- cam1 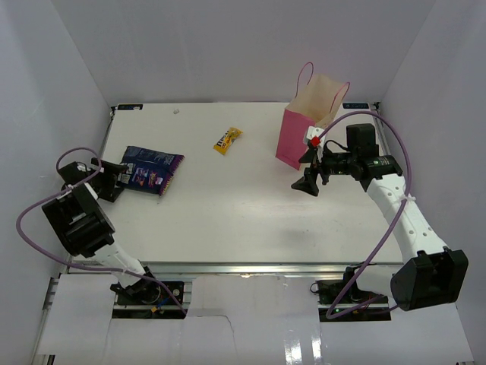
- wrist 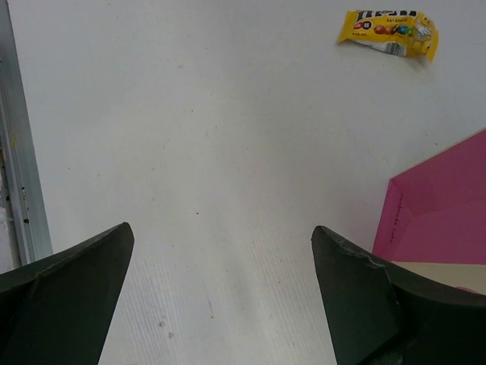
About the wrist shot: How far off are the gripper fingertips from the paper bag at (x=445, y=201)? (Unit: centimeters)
21.8 centimetres.

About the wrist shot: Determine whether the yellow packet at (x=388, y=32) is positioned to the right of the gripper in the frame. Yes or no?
Yes.

